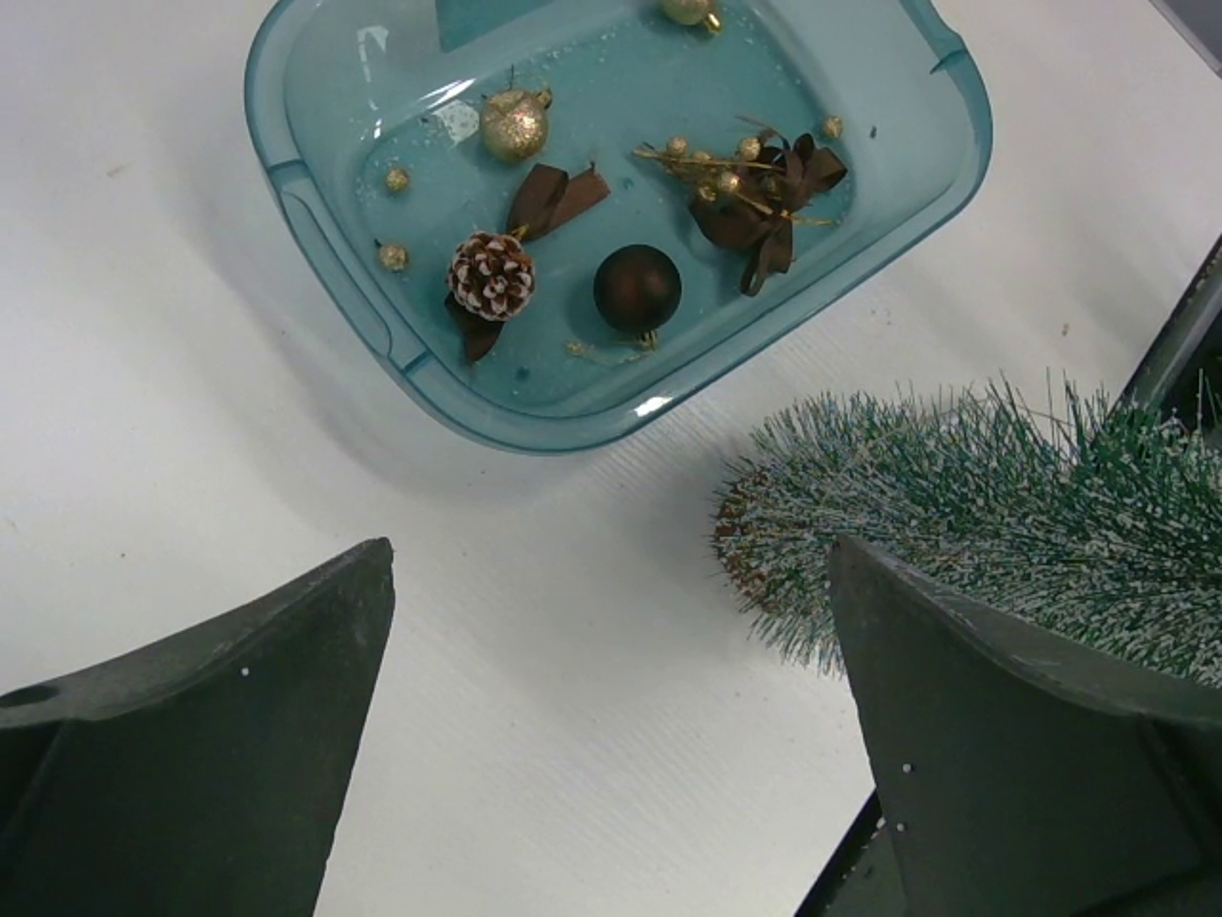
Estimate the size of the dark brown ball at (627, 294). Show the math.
Physical size ≈ 4.6 cm
Edges: (598, 309), (676, 269)
Size in the image = √((676 - 598)² + (309 - 269)²) = 88 px
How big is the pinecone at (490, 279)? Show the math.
Physical size ≈ 4.4 cm
Edges: (490, 234), (490, 321)
Size in the image = 321 - 234 = 87 px
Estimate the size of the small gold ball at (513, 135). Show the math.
Physical size ≈ 3.9 cm
Edges: (513, 88), (513, 163)
Size in the image = 163 - 88 = 75 px
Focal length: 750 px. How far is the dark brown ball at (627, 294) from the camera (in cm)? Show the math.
Depth = focal length × physical size / size in the image = 750 × 4.6 / 88 = 39.2 cm
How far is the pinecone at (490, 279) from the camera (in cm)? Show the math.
Depth = focal length × physical size / size in the image = 750 × 4.4 / 87 = 37.9 cm
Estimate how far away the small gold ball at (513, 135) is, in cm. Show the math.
Depth = focal length × physical size / size in the image = 750 × 3.9 / 75 = 39.0 cm
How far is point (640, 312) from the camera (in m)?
0.393
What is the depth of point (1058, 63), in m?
0.552
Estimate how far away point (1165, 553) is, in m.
0.244
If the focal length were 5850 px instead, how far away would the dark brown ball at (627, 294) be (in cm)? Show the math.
Depth = focal length × physical size / size in the image = 5850 × 4.6 / 88 = 305.8 cm
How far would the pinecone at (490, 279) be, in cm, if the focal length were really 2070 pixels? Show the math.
Depth = focal length × physical size / size in the image = 2070 × 4.4 / 87 = 104.7 cm
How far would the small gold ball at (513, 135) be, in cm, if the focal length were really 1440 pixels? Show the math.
Depth = focal length × physical size / size in the image = 1440 × 3.9 / 75 = 74.9 cm
